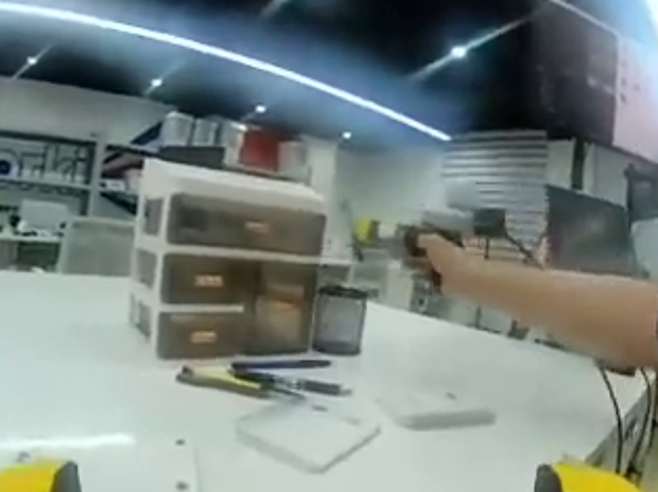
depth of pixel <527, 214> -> Roughly 176.2 inches.
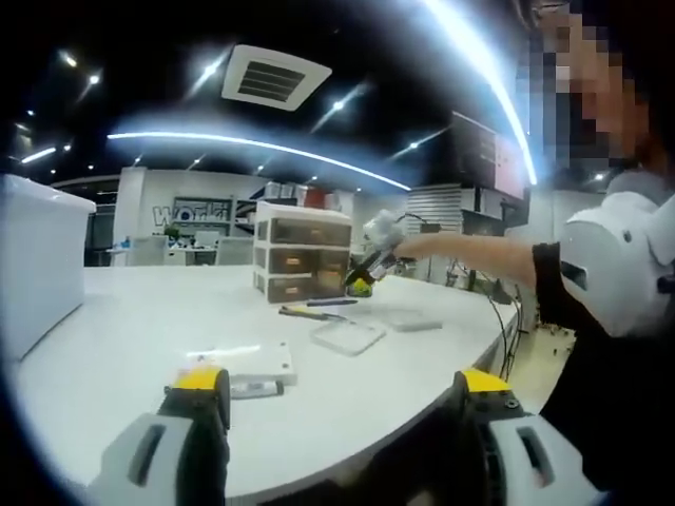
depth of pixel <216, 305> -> Roughly 17.8 inches.
